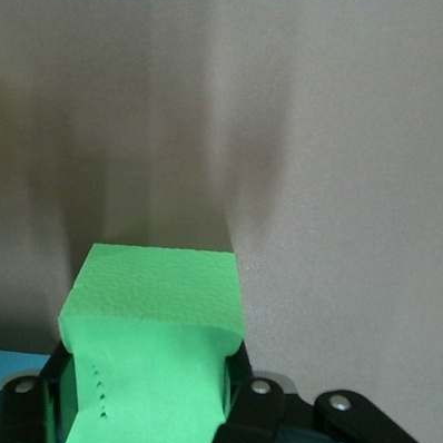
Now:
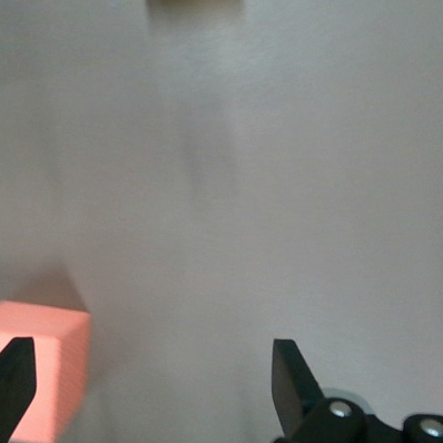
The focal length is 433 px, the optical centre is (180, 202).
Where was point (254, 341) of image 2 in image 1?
out of view
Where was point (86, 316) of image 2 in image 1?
out of view
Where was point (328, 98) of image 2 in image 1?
out of view
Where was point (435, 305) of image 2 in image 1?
out of view
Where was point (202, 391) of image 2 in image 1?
out of view
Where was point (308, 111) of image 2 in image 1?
out of view
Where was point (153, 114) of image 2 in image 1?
out of view
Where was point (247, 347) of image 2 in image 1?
out of view
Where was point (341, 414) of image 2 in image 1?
on the gripper
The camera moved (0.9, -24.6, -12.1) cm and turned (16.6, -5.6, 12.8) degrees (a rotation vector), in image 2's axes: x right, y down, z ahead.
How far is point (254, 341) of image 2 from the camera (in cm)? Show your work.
In image 1: out of view, so can't triangulate
Estimated depth ≈ 28.4 cm
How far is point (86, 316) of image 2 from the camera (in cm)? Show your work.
In image 1: out of view, so can't triangulate
Estimated depth ≈ 28.9 cm
